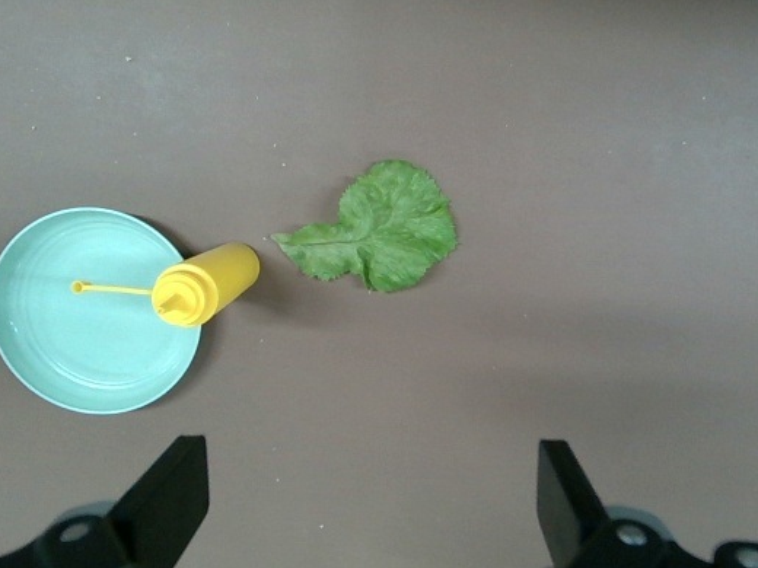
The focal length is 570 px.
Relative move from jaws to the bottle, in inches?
left 5.6, up 0.0, forward 10.4

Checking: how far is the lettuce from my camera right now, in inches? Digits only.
21.2

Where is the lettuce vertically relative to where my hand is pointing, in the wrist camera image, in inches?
up 1.4

